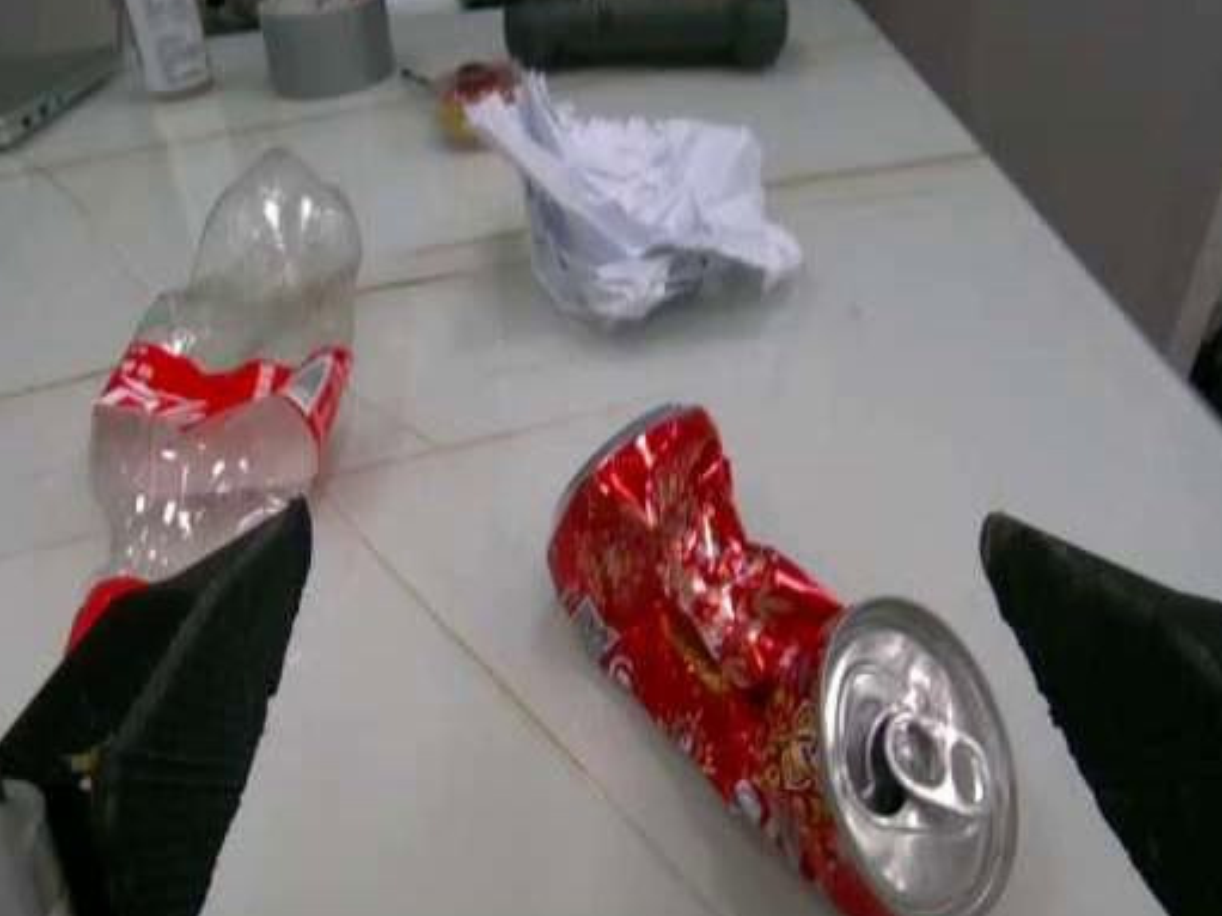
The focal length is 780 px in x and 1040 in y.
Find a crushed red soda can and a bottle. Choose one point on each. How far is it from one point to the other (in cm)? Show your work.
Crushed red soda can: at (842, 725), depth ~ 16.7 cm
Bottle: at (221, 398), depth ~ 29.0 cm
Offset in the image plane ~ 20.0 cm
Depth offset = 29.0 - 16.7 = 12.3 cm
Distance = sqrt(offset in the image plane**2 + depth offset**2) = sqrt(20.0**2 + 12.3**2) = 23.5 cm
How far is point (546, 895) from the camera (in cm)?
18.5
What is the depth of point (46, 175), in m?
0.551
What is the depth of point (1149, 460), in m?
0.263
